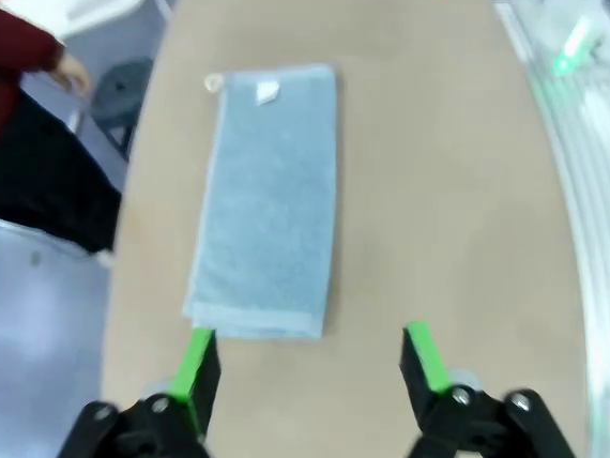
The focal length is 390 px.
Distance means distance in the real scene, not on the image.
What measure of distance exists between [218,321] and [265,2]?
0.54 m

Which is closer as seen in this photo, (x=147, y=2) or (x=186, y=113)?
(x=186, y=113)

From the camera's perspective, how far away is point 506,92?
1.539ft

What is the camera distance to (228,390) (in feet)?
1.36

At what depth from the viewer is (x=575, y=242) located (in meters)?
0.51

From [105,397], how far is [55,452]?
1.46 metres

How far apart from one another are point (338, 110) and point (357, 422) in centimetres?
38.7

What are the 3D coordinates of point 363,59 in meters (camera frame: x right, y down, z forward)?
(0.085, -0.248, 0.528)

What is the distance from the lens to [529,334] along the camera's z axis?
36.9 cm

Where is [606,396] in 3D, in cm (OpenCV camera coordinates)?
(46.0, 25.4, 42.3)

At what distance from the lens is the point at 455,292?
0.40 meters

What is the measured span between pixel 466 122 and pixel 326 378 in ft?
1.18

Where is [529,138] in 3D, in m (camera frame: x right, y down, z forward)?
(0.293, -0.120, 0.442)

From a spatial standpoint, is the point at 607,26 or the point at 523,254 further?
the point at 607,26

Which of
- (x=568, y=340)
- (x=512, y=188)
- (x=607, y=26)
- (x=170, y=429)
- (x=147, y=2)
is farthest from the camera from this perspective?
(x=147, y=2)

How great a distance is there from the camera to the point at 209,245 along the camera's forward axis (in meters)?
0.48

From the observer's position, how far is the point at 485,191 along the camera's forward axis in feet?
1.42

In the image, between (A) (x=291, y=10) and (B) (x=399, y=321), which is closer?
(B) (x=399, y=321)

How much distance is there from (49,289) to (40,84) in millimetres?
1537

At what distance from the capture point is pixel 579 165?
553 millimetres

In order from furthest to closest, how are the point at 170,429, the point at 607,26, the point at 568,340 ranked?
the point at 607,26 > the point at 568,340 > the point at 170,429

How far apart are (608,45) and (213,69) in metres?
0.79

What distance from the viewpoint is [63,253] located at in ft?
5.33
